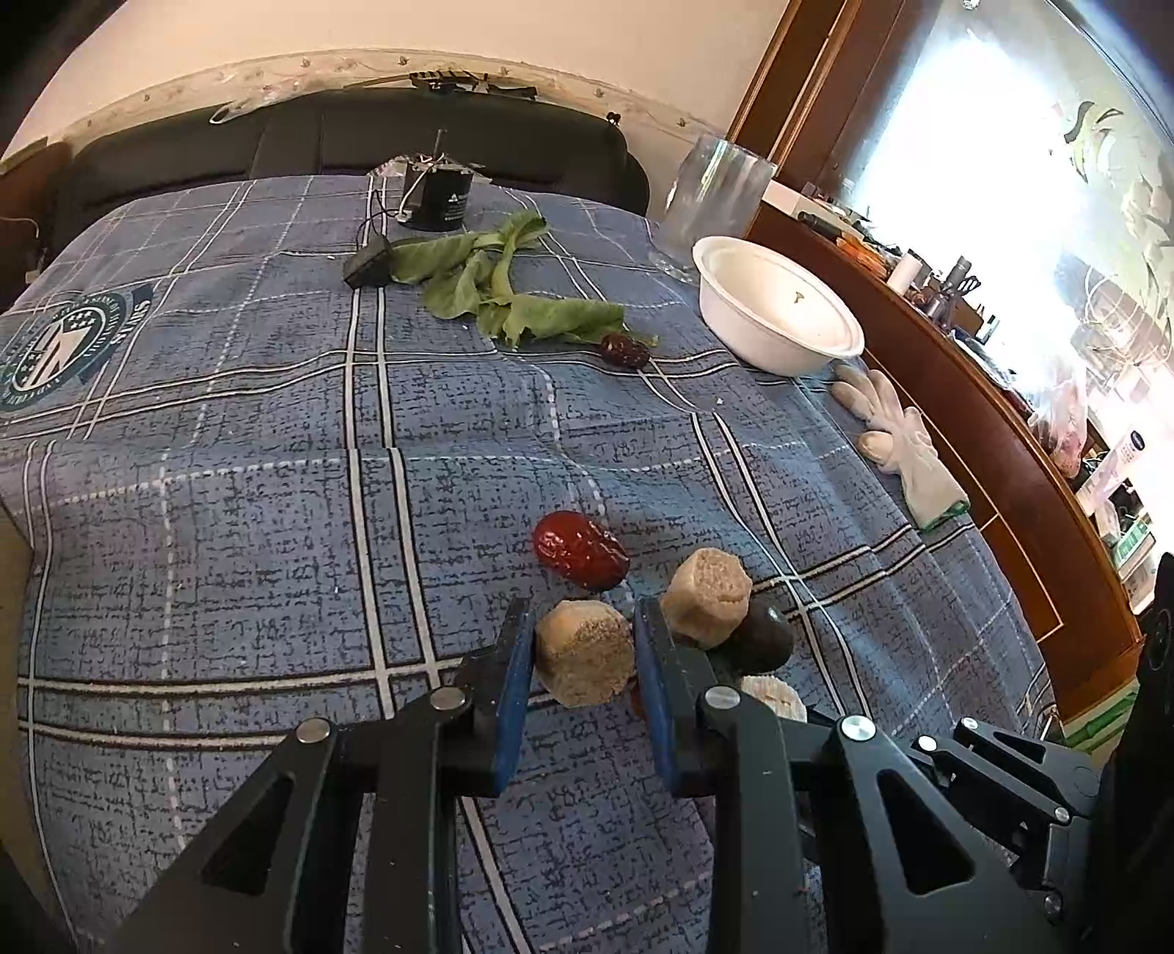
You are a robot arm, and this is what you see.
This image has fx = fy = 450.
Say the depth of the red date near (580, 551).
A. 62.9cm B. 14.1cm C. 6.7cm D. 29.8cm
B
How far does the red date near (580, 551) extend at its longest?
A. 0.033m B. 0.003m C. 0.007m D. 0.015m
A
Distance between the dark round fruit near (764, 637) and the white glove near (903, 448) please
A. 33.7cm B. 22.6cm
B
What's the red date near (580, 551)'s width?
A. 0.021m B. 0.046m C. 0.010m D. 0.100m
A
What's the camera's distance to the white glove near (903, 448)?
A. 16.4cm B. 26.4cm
B
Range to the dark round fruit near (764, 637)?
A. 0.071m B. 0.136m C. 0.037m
B
